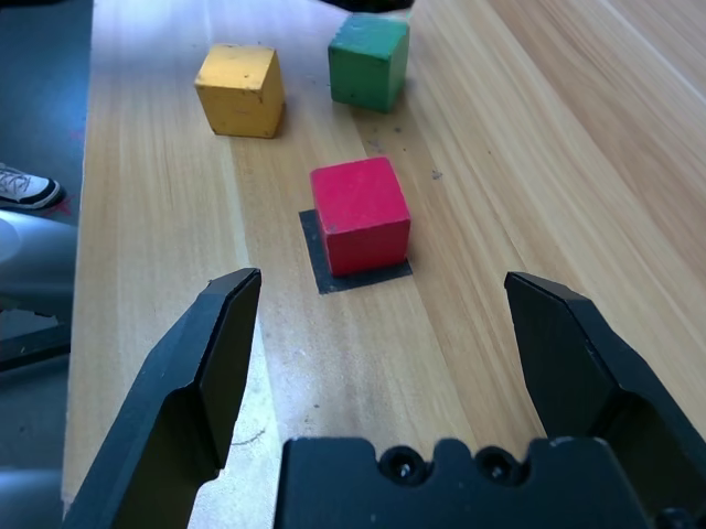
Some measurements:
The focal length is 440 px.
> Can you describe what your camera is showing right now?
I'm looking down at a light wooden tabletop with a red, a yellow and a green block on it, the red one resting on a dark square patch. My black gripper fingers are open at the bottom of the view. Past the left edge of the table I can see the floor and part of someone's shoe.
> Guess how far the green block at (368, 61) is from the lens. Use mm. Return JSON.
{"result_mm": 253}
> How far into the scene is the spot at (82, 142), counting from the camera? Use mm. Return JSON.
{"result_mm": 1376}
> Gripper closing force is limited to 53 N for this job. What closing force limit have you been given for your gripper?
My gripper's closing force is limited to 53 N.
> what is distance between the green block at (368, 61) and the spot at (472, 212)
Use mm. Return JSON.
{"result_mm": 107}
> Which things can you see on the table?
I can see a red block, a yellow block, a green block and a dark square patch under the red one.
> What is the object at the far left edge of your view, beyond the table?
It's a black and white shoe, only partly in view.
